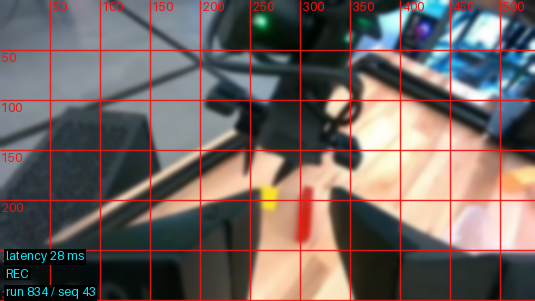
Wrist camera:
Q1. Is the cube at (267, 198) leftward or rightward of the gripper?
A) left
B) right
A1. A

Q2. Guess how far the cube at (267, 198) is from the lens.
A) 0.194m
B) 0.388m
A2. B

